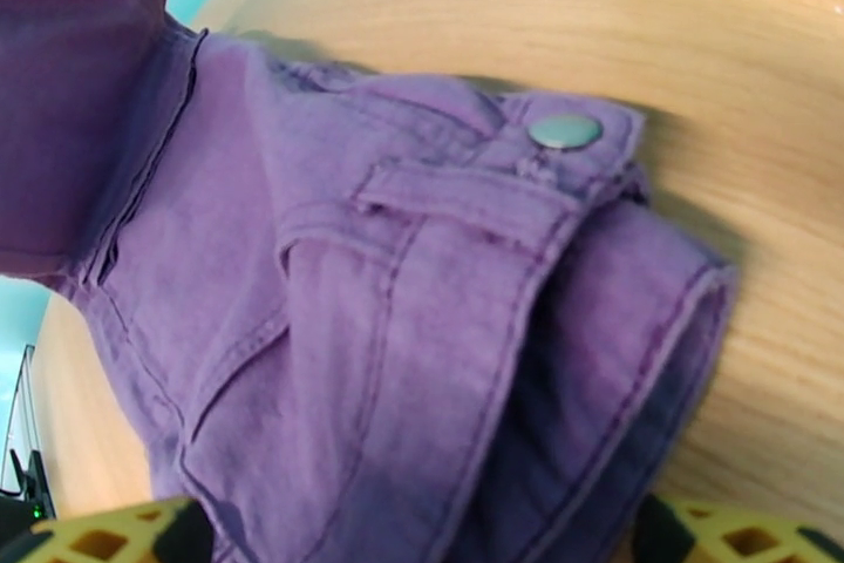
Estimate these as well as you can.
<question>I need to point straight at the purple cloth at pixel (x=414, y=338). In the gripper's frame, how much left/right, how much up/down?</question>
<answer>Left: 5mm, up: 26mm.</answer>
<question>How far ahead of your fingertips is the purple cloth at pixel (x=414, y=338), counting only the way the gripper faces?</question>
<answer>33mm.</answer>
